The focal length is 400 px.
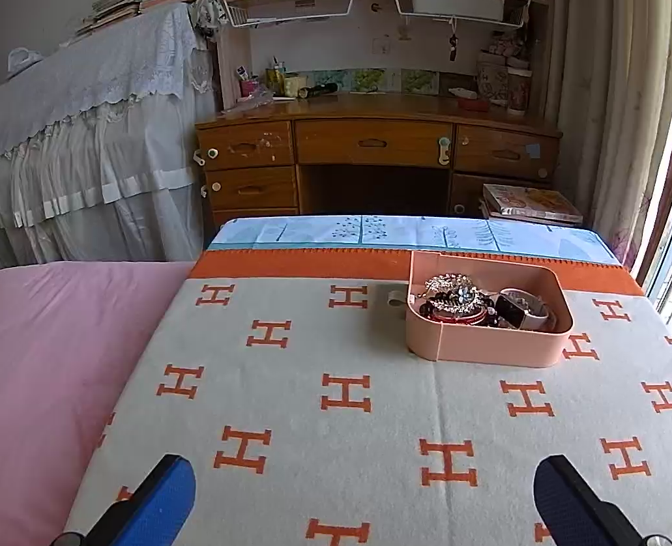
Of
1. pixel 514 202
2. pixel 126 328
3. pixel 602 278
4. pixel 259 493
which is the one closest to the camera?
pixel 259 493

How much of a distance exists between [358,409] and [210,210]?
1.247 metres

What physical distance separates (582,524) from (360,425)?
27.2 centimetres

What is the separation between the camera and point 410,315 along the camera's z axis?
0.380m

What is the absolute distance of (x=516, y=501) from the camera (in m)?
0.248

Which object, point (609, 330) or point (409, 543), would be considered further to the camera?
point (609, 330)

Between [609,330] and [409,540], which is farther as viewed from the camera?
[609,330]

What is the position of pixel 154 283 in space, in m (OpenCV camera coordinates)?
(-0.377, 0.009, 0.774)

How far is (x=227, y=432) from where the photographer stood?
0.327 m

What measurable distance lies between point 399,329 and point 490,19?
4.061 feet

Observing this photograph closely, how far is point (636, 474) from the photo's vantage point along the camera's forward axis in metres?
0.244

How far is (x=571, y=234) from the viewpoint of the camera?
61.1 cm

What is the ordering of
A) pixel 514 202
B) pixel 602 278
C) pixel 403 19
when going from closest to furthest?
1. pixel 602 278
2. pixel 514 202
3. pixel 403 19

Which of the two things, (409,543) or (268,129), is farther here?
(268,129)

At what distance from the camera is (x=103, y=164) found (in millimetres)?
1242

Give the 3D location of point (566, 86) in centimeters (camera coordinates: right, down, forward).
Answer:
(70.8, -63.3, 103.0)

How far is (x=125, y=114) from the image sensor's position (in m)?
1.216

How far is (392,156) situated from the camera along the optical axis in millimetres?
1217

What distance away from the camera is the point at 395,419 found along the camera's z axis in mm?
328

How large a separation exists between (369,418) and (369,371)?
0.057 meters

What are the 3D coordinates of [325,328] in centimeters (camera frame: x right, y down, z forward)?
(-1.2, 6.0, 43.8)

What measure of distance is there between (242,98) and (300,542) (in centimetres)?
158.9

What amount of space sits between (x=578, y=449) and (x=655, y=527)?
0.349 feet
